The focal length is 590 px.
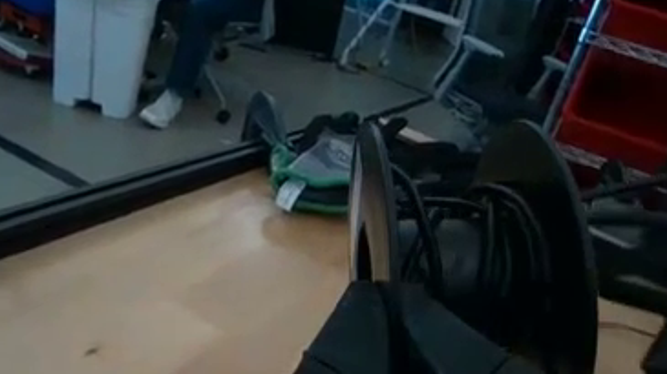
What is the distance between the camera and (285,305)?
35.4 cm

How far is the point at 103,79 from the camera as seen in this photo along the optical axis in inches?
105.70

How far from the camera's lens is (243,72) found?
366.1 cm

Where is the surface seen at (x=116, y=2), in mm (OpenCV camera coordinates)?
(-921, -779, 2532)

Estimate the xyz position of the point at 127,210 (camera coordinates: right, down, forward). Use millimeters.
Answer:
(-141, 17, 405)

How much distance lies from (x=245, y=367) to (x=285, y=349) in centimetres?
2.9

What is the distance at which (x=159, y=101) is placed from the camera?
9.164 feet

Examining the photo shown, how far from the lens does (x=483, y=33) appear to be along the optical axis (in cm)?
324.7

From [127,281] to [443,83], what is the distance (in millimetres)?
2978

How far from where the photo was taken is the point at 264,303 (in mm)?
350

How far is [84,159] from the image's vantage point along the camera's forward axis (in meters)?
2.261

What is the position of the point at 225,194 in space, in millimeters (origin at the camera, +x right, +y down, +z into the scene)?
(-87, 6, 476)

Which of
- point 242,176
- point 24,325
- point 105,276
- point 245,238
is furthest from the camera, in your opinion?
point 242,176

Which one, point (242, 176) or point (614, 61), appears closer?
point (242, 176)

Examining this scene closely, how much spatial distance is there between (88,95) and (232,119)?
70.0 cm

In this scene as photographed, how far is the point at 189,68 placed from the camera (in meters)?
2.841

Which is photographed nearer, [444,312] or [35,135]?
[444,312]

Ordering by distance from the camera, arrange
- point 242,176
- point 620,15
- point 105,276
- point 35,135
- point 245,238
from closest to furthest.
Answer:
point 105,276
point 245,238
point 242,176
point 620,15
point 35,135

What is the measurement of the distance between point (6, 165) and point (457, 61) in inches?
84.66

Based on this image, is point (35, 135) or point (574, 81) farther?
point (35, 135)

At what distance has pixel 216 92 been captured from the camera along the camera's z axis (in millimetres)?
3286

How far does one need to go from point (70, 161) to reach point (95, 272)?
2060mm
